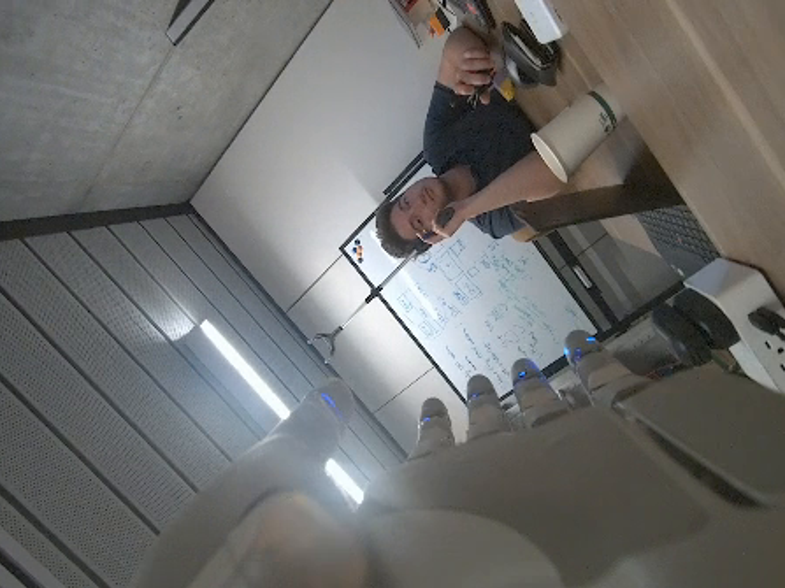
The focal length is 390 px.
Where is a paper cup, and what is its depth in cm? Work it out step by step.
Position in the image: (582, 125)
Edges: (564, 111), (594, 148)
Size in the image = sqrt((594 - 564)**2 + (148 - 111)**2) = 48 px
Actual size ~ 6.6 cm
Distance from the camera = focal length * actual size / size in the image = 390 * 6.6 / 48 = 53.6 cm
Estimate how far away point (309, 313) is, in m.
2.66
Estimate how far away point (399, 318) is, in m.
2.26
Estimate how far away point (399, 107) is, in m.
2.12
